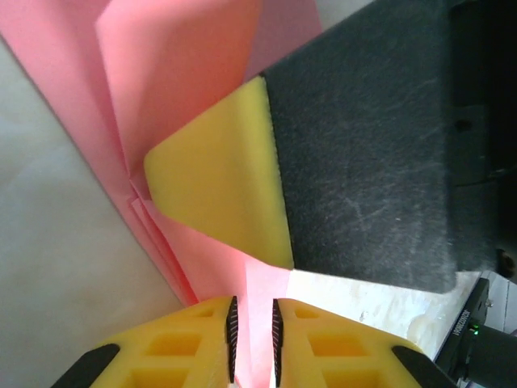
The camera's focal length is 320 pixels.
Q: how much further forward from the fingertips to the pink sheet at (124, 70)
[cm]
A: 1.3 cm.
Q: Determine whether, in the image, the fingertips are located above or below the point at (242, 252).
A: Below.
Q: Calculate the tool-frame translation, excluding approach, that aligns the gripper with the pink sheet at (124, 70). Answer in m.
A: Left: 0.032 m and up: 0.066 m.
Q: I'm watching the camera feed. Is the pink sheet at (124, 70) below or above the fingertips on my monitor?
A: Above.
